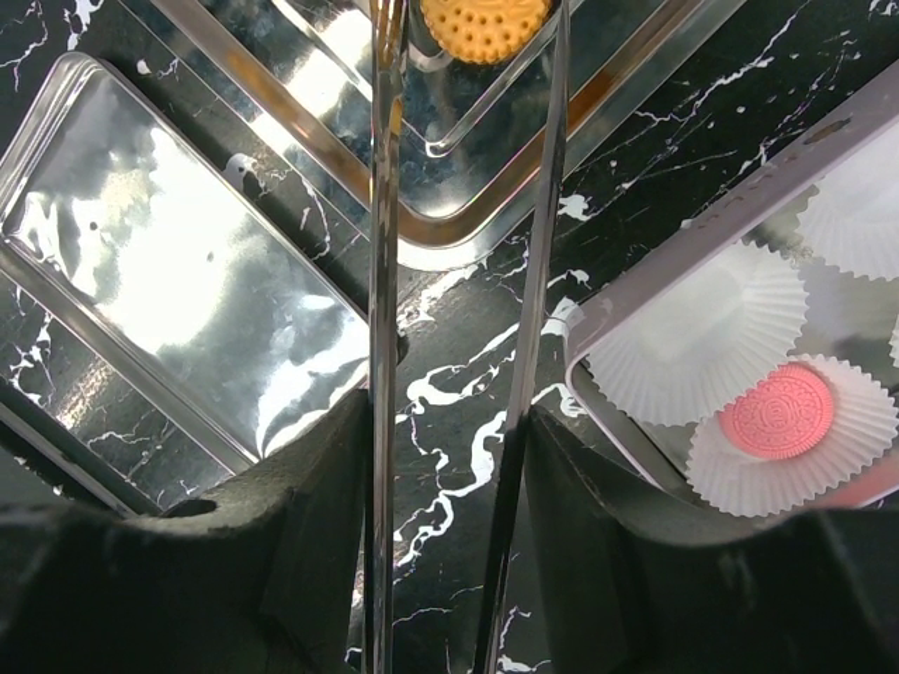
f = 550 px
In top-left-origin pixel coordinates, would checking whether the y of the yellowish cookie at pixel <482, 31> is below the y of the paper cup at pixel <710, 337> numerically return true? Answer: Yes
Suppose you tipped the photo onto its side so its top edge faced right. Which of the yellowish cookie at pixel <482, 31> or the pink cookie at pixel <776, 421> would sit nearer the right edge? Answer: The yellowish cookie
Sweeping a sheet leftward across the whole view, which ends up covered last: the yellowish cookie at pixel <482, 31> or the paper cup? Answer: The yellowish cookie
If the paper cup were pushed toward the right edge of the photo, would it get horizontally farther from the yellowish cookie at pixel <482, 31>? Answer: Yes
